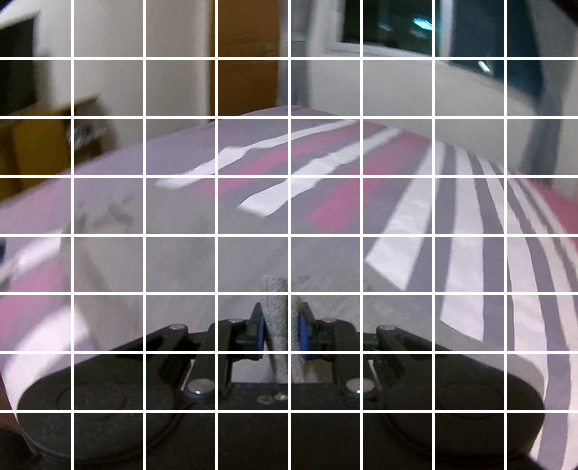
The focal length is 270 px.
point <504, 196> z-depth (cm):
54.8
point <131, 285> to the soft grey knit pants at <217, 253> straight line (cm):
10.1
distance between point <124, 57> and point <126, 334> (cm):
212.2
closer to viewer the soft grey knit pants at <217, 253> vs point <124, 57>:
soft grey knit pants at <217, 253>
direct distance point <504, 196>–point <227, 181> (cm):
72.1
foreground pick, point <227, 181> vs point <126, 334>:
point <126, 334>
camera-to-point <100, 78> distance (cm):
126.4
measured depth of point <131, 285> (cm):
24.6
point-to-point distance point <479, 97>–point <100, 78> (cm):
259.3
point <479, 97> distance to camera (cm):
122.1
